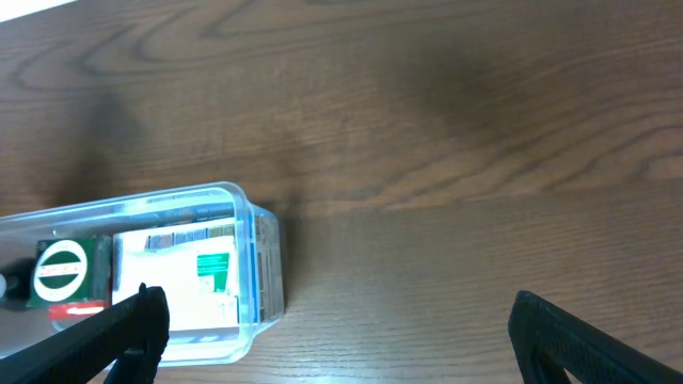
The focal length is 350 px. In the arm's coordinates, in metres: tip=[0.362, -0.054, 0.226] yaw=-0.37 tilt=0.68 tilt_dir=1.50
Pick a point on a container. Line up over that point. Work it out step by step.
Container: at (190, 204)
Spot straight below the gripper: (397, 282)
Error right in the picture: about -0.170 m
Error up in the picture: about 0.065 m
Picture right, in the arm's axes = (cos(yaw), sin(yaw)) = (cos(-0.37), sin(-0.37)) = (0.932, -0.362)
Picture up, in the arm's axes = (-sin(yaw), cos(yaw)) = (0.362, 0.932)
Move = error right * picture right + error up * picture up = -0.170 * (0.932, -0.362) + 0.065 * (0.362, 0.932) = (-0.135, 0.122) m
Target = tip + move = (0.362, -0.054) + (-0.135, 0.122) = (0.227, 0.068) m
Length of the move = sqrt((-0.135)^2 + 0.122^2) = 0.182 m
Lined up before moving (within 0.02 m)? 0.182 >= 0.02, so no
